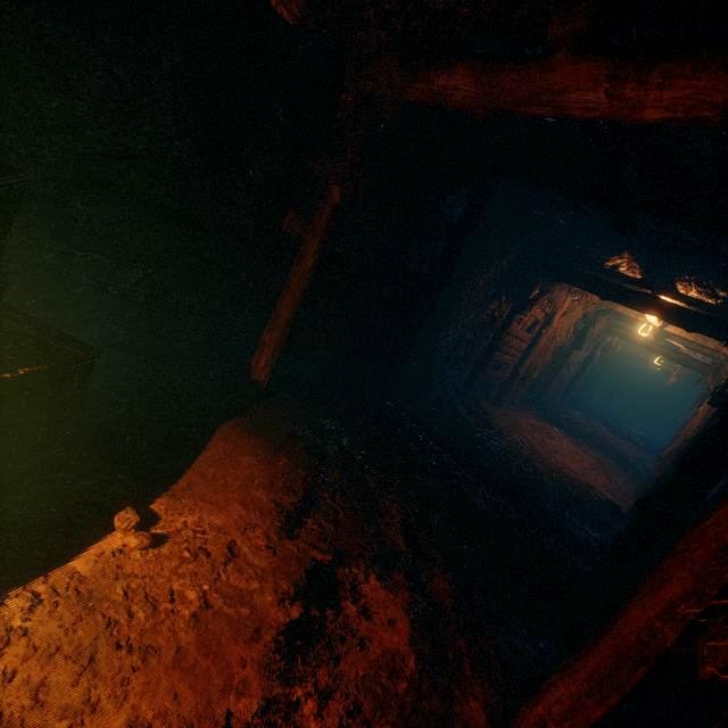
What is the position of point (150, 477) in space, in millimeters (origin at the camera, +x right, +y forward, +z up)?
(-1775, 3029, -942)

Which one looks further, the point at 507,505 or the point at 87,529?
the point at 507,505

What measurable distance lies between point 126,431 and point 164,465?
0.45 meters

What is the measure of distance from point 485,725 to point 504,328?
7802 mm

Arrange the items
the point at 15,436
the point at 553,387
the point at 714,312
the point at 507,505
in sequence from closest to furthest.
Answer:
the point at 15,436 → the point at 507,505 → the point at 714,312 → the point at 553,387

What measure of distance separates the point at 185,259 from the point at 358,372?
319cm

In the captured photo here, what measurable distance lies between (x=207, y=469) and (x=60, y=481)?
3.46 feet

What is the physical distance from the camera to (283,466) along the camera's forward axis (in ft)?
12.2

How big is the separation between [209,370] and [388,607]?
3643mm

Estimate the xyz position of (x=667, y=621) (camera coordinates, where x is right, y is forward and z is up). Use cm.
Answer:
(157, 188, -133)

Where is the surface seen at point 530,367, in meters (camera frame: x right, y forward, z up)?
(5.38, 11.75, -0.13)

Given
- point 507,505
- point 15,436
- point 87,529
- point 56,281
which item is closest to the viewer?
point 15,436

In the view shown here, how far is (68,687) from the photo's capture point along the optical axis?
1.69 metres

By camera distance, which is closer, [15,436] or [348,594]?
[15,436]

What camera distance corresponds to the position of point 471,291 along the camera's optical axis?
7.79 metres

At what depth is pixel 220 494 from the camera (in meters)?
3.19

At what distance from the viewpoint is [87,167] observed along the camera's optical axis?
123 inches

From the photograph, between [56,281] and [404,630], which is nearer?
[404,630]

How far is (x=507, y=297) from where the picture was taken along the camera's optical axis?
8523mm

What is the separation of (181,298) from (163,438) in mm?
1859

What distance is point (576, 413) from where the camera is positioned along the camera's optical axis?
18016mm

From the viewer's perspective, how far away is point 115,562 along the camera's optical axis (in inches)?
90.6

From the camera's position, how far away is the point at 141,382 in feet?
13.4
